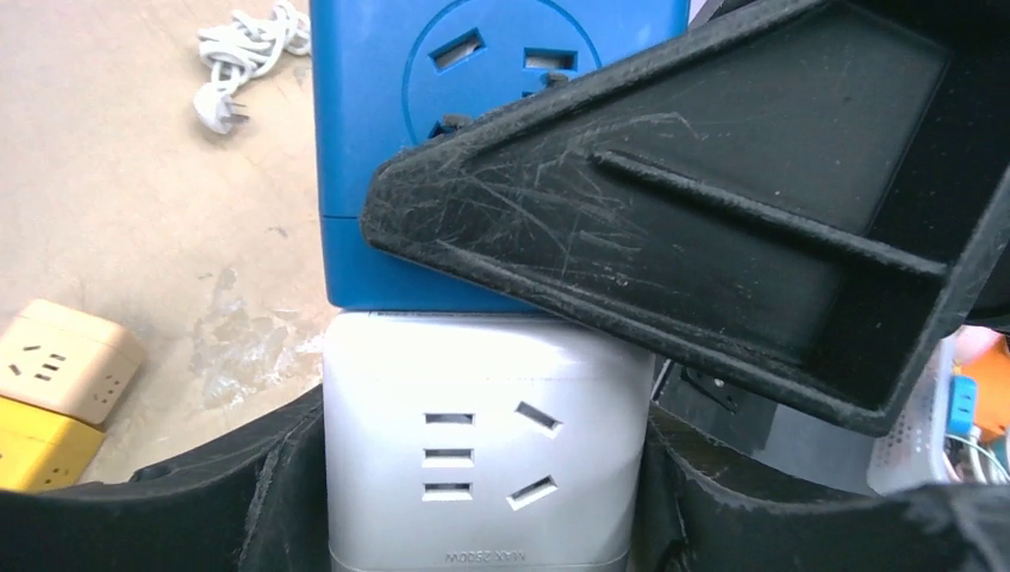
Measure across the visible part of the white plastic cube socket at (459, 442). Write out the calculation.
True size: about 5.6 cm
Endpoints: (326, 442), (642, 442)
Size in pixels = 642 - 326 = 316 px
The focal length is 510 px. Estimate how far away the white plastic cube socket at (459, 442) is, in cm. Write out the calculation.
Distance from the camera = focal length * true size / size in pixels = 510 * 5.6 / 316 = 9.0 cm
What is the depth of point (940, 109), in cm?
7.3
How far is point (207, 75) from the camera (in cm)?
49.0
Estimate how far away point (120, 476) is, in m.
0.339
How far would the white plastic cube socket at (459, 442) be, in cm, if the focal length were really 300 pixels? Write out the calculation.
Distance from the camera = focal length * true size / size in pixels = 300 * 5.6 / 316 = 5.3 cm
